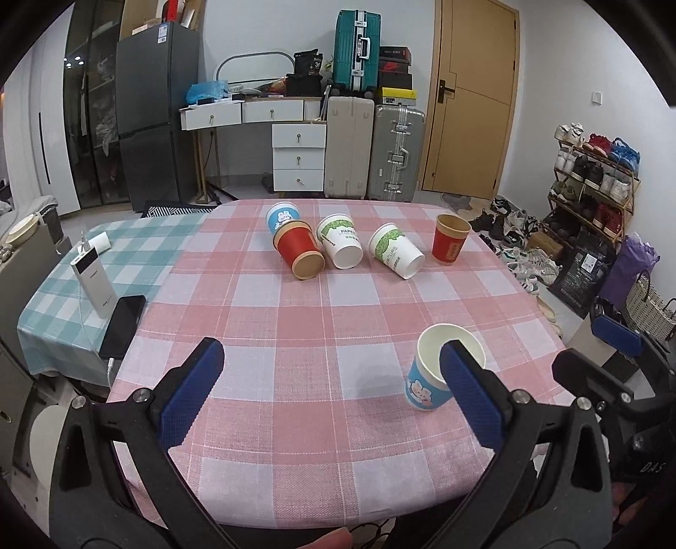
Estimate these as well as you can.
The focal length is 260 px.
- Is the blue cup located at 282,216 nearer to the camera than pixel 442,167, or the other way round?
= blue cup located at 282,216
